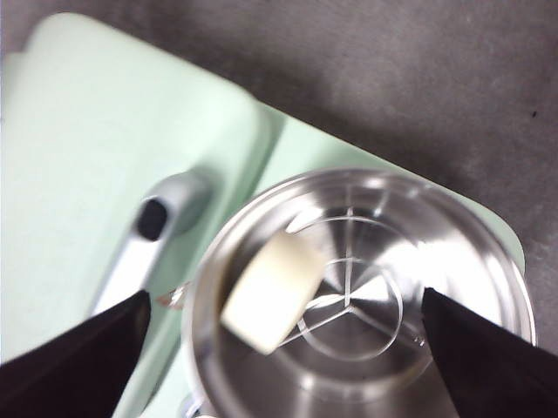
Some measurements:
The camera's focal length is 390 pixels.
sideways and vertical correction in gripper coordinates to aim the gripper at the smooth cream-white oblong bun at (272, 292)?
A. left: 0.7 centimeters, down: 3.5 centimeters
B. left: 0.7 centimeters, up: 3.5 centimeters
A
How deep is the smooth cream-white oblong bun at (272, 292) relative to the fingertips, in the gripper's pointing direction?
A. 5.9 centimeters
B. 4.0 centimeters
A
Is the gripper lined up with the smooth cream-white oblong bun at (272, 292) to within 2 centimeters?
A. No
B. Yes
A
